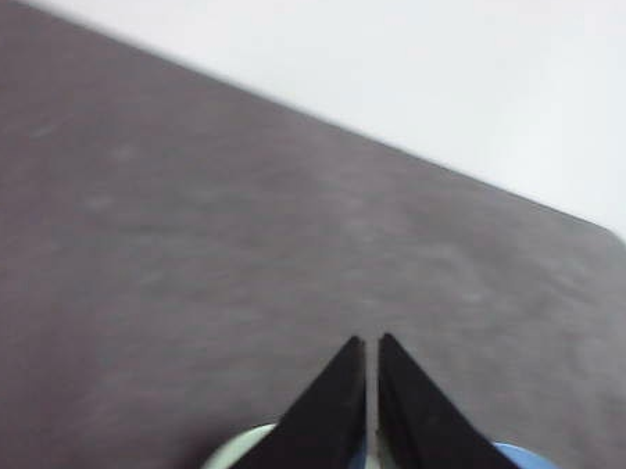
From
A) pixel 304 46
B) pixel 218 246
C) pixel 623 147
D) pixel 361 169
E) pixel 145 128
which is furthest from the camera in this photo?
pixel 623 147

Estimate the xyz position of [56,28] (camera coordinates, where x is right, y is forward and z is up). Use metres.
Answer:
(-0.263, 0.670, 0.213)

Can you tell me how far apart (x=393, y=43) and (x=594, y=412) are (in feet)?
1.624

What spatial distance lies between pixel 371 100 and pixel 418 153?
0.418 ft

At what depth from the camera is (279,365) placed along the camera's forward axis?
506mm

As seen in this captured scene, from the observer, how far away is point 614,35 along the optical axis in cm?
81.1

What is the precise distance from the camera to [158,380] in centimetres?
44.2

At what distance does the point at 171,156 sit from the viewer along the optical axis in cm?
62.5

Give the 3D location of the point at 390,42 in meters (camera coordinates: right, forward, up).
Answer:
(0.096, 0.768, 0.239)

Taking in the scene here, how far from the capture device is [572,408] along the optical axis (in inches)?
26.80

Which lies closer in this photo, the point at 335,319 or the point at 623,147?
the point at 335,319

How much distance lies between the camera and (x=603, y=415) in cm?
70.2

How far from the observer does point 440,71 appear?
31.85 inches

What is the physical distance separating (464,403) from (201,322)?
262 mm

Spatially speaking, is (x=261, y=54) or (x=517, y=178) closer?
(x=261, y=54)

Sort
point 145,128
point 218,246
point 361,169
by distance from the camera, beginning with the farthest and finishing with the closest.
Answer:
1. point 361,169
2. point 145,128
3. point 218,246

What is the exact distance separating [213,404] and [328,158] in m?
0.406

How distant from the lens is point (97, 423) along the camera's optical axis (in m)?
0.399

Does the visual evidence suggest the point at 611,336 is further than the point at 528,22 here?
Yes

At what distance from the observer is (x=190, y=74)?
75.0 cm

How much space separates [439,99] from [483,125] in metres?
0.089

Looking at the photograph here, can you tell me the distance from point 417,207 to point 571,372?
27.5cm

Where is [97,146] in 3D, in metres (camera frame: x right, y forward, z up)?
(-0.190, 0.579, 0.079)
